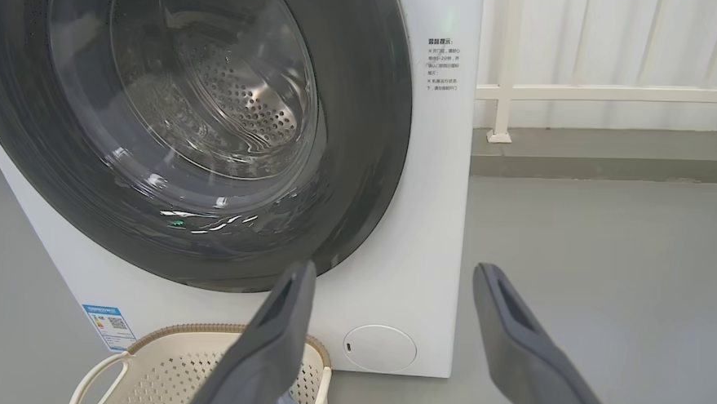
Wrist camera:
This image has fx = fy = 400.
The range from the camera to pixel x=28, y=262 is 37.4 inches.
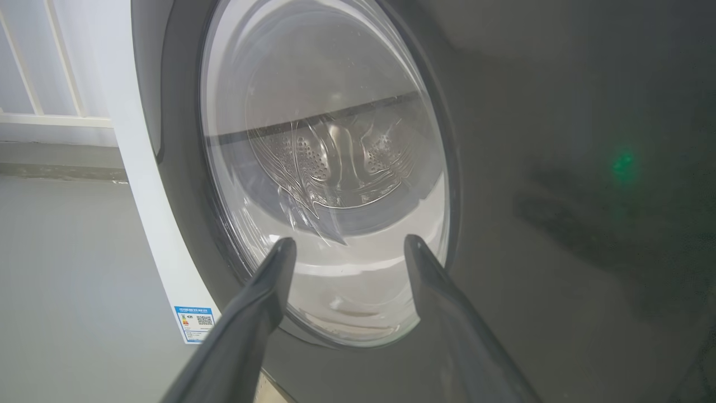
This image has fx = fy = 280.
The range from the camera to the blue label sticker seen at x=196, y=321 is 19.9 inches.
